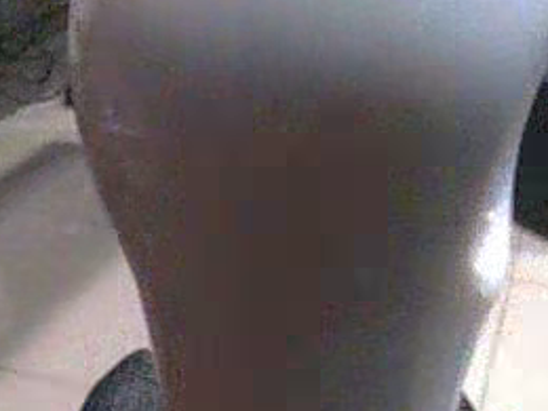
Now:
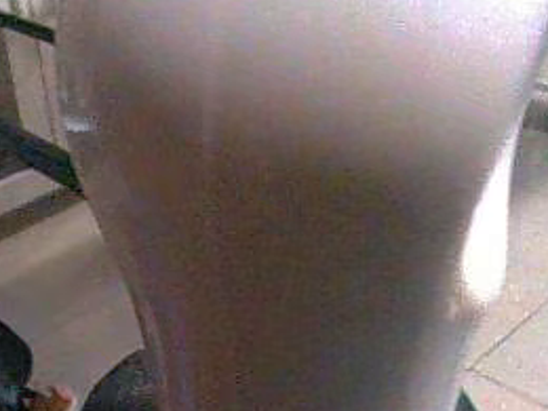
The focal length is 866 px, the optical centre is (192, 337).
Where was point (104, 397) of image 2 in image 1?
on the gripper
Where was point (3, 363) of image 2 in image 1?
out of view
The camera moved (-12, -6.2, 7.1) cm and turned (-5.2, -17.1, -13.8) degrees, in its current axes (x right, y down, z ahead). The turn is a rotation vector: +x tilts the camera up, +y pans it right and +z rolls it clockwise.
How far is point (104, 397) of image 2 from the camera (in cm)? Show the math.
In image 1: it moves with the camera, so can't triangulate
Depth by eye: about 7.6 cm
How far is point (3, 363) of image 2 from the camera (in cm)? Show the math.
In image 1: out of view, so can't triangulate
Depth by eye: about 104.5 cm
